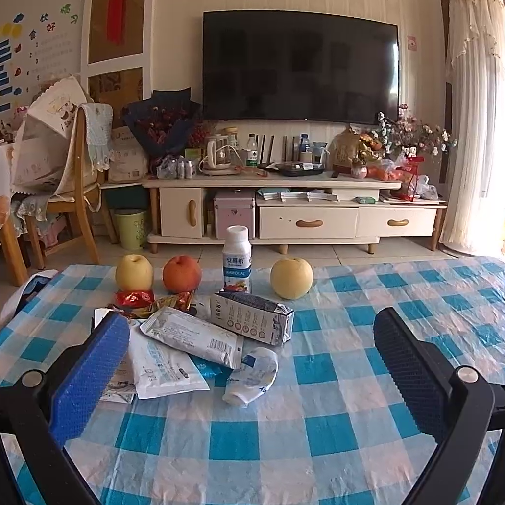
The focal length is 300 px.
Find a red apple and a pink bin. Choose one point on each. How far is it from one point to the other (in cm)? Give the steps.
Red apple: pixel (182, 272), depth ≈ 55.3 cm
Pink bin: pixel (234, 206), depth ≈ 158.4 cm
Offset in the image plane ≈ 20.2 cm
Depth offset = 158.4 - 55.3 = 103.1 cm
Straight-line distance = sqrt(offset in the image plane^2 + depth offset^2) = sqrt(20.2^2 + 103.1^2) = 105.1 cm
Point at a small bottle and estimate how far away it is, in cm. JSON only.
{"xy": [237, 250], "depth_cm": 51.9}
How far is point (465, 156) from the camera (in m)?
1.427
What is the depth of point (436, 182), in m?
1.737
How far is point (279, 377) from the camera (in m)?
0.375
